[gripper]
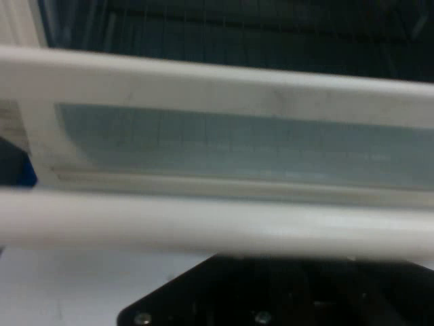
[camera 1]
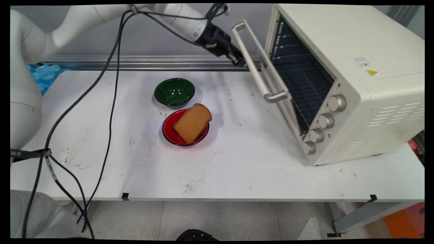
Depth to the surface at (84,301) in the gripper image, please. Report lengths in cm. approx. 34.8 cm
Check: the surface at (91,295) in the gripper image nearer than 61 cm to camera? yes
